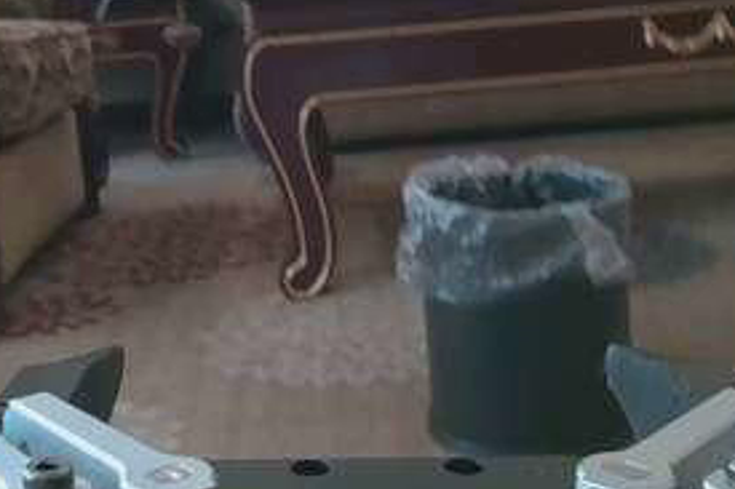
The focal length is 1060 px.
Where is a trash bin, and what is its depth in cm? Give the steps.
Location: (514, 260)
Edges: (423, 304), (626, 304)
Size in pixels = 626 - 423 = 203 px
True size ≈ 19.9 cm
Depth = focal length * true size / size in pixels = 1060 * 19.9 / 203 = 103.9 cm
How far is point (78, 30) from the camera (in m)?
2.03
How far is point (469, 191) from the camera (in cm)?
119.1
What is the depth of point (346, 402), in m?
1.24
